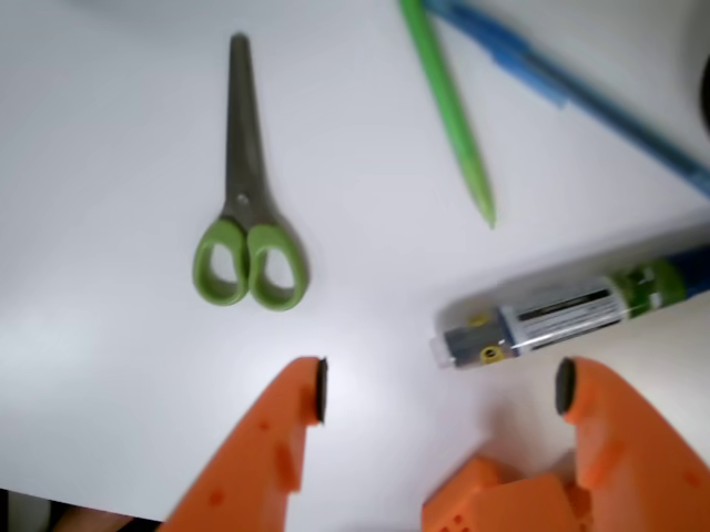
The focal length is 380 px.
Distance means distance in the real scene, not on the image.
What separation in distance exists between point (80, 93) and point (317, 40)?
0.108 m

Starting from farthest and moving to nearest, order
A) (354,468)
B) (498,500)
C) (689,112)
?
(354,468)
(498,500)
(689,112)

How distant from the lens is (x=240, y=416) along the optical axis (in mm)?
209

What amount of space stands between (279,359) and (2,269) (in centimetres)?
15.7

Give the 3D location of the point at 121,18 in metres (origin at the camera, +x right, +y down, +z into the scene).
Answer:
(-0.101, -0.104, 0.153)

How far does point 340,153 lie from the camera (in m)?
0.159

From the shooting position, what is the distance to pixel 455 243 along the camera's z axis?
16.4 centimetres

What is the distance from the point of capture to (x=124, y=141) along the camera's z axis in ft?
0.553

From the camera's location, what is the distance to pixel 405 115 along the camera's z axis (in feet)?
0.497

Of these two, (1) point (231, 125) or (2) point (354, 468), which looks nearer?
(1) point (231, 125)

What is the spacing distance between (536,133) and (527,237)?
41mm

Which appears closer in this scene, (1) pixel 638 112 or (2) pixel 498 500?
(1) pixel 638 112

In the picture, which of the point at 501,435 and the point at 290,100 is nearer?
the point at 290,100

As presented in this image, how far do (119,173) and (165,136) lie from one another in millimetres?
30

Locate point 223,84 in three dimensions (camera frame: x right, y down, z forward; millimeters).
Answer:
(-59, -78, 156)

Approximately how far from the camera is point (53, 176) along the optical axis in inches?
7.03

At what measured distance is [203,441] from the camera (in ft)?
0.716

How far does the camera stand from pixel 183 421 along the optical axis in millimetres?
216

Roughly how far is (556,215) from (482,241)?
3.1 cm

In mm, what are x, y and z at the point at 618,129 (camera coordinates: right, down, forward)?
(93, -54, 141)

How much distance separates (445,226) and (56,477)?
0.993 feet

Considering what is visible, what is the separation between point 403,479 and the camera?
208 millimetres

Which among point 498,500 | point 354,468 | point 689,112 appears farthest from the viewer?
point 354,468
